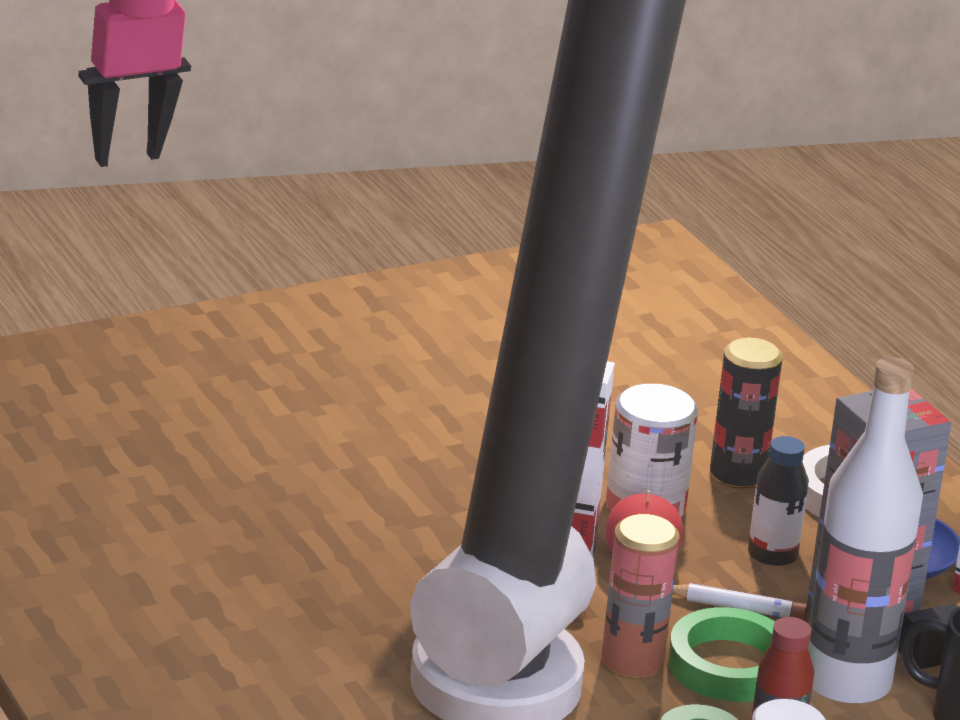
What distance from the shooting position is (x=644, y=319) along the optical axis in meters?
3.216

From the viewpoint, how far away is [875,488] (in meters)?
2.569

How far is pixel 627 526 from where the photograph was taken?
262.5 cm

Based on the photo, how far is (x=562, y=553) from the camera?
8.400ft

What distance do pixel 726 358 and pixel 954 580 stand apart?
0.940 ft

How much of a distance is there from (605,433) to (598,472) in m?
0.034

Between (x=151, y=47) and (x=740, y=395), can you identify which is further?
(x=740, y=395)

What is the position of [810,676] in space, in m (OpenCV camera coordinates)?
(0.261, 0.250, 2.530)

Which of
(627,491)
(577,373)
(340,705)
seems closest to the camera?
(577,373)

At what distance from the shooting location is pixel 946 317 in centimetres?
511.2

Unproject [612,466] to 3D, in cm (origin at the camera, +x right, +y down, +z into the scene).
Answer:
(11.9, 9.5, 287.2)

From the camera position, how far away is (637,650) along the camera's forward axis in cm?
265.1

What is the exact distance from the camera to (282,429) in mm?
2981

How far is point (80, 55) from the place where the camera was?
5.180m

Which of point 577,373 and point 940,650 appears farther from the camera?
point 940,650

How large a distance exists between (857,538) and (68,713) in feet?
2.135

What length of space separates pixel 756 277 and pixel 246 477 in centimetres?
238.7

